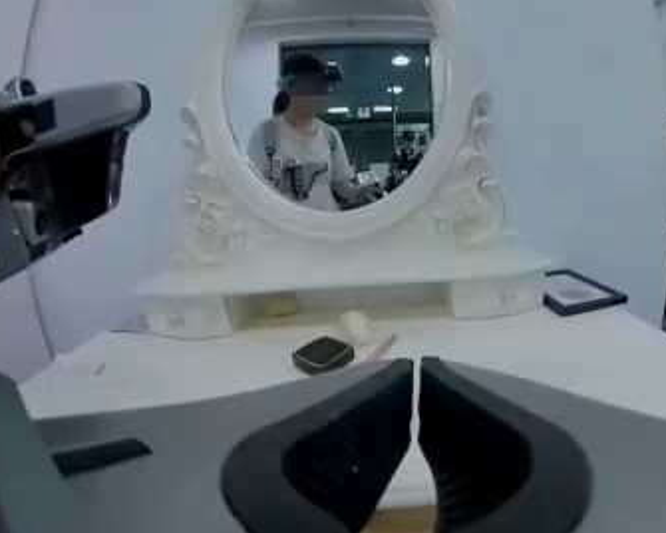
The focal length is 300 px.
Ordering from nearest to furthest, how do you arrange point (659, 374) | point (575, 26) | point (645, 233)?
point (659, 374), point (575, 26), point (645, 233)

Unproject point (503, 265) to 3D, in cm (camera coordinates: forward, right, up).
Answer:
(46.0, 28.9, -0.6)

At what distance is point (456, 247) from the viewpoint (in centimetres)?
56.2

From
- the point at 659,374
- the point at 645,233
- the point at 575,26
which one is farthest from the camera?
the point at 645,233

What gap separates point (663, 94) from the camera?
39.9 centimetres

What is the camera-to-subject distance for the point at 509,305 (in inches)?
17.85

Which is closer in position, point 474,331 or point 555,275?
point 474,331

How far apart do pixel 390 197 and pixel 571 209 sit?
16.34 inches

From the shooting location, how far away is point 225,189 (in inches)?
23.39

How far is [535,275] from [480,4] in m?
0.56

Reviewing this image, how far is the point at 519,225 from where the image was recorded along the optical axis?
21.04 inches

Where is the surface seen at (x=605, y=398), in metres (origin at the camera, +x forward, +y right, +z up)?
(0.230, 0.275, -0.159)

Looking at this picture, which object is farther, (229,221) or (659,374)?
(229,221)

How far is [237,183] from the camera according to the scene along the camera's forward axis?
587 mm

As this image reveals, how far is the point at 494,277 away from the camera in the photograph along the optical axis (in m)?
0.44

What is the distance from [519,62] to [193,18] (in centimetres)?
71.4

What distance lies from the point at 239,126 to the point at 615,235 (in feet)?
3.00

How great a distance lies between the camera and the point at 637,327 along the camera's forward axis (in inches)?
12.30

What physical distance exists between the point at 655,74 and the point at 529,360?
855 millimetres

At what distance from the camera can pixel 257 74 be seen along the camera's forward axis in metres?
0.57

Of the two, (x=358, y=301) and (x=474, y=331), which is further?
(x=358, y=301)

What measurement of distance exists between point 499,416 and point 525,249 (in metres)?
0.57

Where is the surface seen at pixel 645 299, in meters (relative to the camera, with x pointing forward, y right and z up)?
(0.556, 0.848, -0.136)
